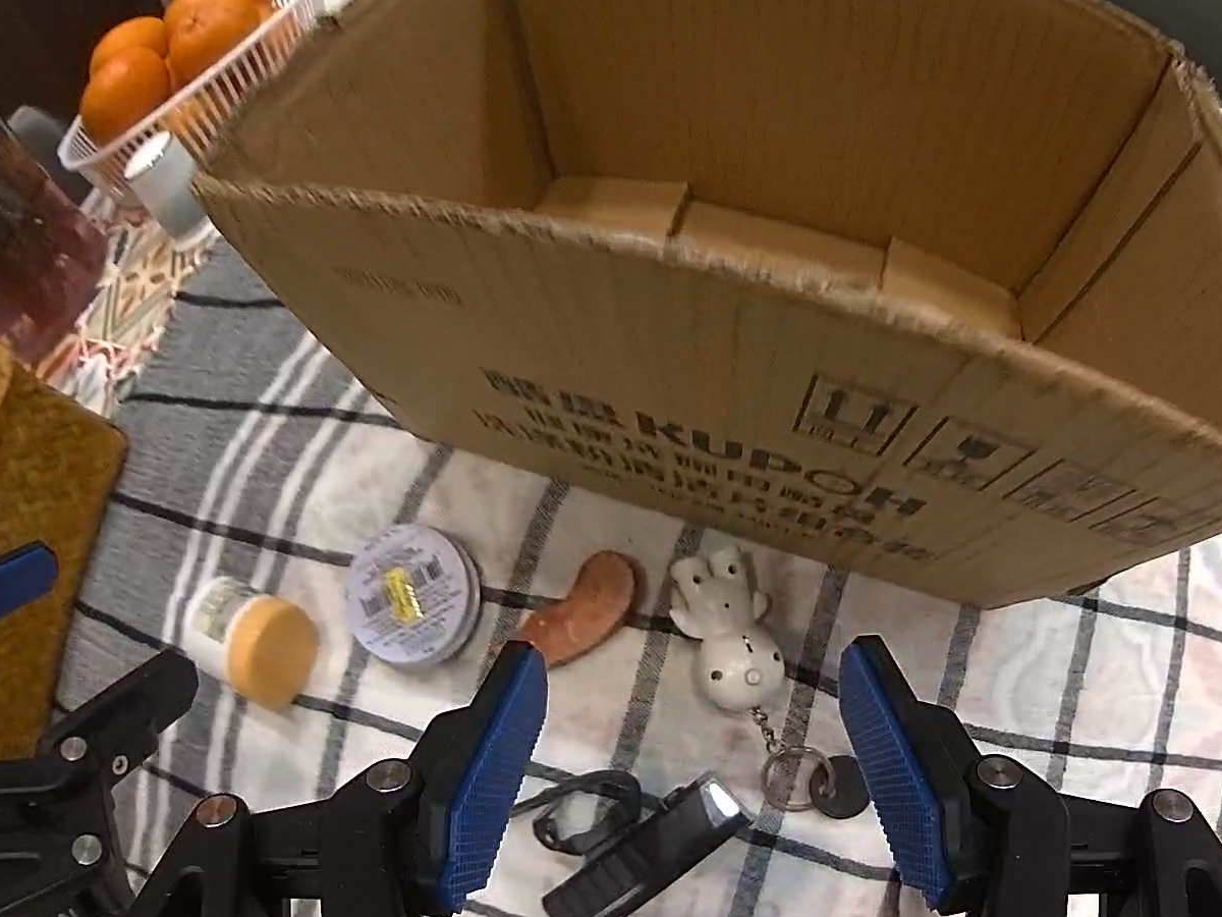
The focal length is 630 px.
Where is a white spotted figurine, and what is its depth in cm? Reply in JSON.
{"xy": [717, 608], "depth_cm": 19.1}
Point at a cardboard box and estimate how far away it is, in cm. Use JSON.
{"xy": [835, 240], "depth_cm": 25.2}
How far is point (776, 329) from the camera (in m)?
0.085
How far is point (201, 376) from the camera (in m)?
0.247
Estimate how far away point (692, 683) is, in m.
0.204
